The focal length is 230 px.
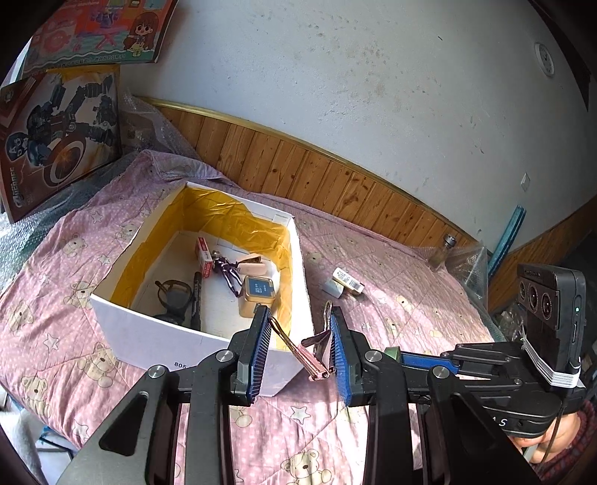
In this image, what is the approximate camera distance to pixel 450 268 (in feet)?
3.299

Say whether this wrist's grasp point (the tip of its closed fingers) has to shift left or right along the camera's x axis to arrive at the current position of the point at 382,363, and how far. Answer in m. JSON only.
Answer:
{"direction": "right", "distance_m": 0.031}

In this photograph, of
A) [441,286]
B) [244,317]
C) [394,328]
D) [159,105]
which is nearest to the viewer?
[244,317]

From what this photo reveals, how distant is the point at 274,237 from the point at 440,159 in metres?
0.759

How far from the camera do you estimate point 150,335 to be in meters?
0.170

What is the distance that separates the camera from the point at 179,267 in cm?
37.1

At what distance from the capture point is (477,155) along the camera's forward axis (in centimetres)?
71.8

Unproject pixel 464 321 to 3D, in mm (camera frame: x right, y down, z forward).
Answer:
(618, 256, 661)

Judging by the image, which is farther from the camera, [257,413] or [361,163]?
[361,163]

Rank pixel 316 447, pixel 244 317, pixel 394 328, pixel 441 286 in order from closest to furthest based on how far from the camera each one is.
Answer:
pixel 316 447 < pixel 244 317 < pixel 394 328 < pixel 441 286

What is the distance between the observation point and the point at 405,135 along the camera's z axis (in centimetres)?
69.4

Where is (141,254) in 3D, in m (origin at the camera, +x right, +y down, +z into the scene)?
(-0.221, 0.003, 0.270)

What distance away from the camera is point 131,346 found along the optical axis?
0.182 metres

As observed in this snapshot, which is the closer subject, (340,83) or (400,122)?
(340,83)

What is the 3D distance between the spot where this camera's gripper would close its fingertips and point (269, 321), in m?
0.020

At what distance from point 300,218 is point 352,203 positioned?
22.3 cm

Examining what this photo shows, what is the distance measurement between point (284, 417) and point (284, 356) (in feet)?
0.412

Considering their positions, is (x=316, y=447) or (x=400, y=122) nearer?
(x=316, y=447)

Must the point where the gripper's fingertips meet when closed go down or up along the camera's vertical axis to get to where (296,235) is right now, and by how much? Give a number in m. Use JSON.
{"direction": "up", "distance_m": 0.065}

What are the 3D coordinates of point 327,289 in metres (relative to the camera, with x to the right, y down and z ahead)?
(0.064, 0.079, 0.493)

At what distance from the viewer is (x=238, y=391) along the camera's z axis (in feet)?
0.216

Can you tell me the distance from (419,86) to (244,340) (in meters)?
0.929

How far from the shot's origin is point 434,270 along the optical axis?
932 mm

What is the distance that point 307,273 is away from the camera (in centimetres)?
52.4

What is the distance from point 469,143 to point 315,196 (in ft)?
2.385

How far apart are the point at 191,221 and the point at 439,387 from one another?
47.3 centimetres

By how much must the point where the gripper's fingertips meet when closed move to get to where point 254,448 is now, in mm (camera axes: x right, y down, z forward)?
(-51, 192, 60)
